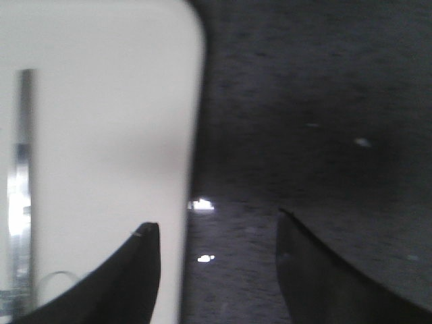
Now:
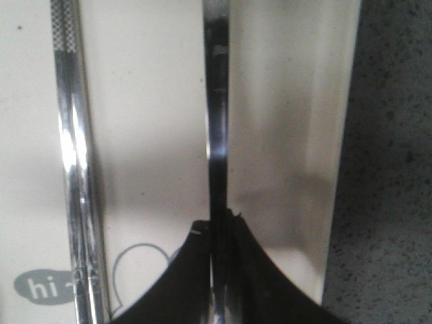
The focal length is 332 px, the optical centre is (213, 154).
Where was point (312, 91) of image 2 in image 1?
[170, 168]
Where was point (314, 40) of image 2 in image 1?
[167, 136]
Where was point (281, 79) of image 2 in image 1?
[149, 160]
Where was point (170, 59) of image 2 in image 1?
[76, 148]
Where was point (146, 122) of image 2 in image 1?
[61, 189]
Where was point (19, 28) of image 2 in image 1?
out of view
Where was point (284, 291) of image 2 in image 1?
on the gripper
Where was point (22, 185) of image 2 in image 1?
out of view
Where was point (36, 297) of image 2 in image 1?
out of view
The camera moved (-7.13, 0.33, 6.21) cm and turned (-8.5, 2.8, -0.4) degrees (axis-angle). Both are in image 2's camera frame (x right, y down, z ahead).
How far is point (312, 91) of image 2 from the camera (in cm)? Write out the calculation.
Same point in image 1: (170, 168)
Lens distortion: small
Corrected for the turn = (170, 168) rotated by (8.5, -2.8, 0.4) degrees = (153, 118)
Parallax in x = 153 − 312 = -159 px
Pixels from centre = 153 − 213 = -60 px
Depth = (focal length × move right − pixels from centre × move ahead) / parallax = (332 × (-7.13) − (-60) × 6.21) / (-159) = (-2367.16 − (-372.6)) / (-159) = -1994.56 / (-159) = 12.5 cm
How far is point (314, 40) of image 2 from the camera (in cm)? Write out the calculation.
Same point in image 1: (167, 136)
Lens distortion: small
Corrected for the turn = (167, 136) rotated by (8.5, -2.8, 0.4) degrees = (150, 85)
Parallax in x = 150 − 314 = -164 px
Pixels from centre = 150 − 213 = -63 px
Depth = (focal length × move right − pixels from centre × move ahead) / parallax = (332 × (-7.13) − (-63) × 6.21) / (-164) = (-2367.16 − (-391.23)) / (-164) = -1975.93 / (-164) = 12.0 cm
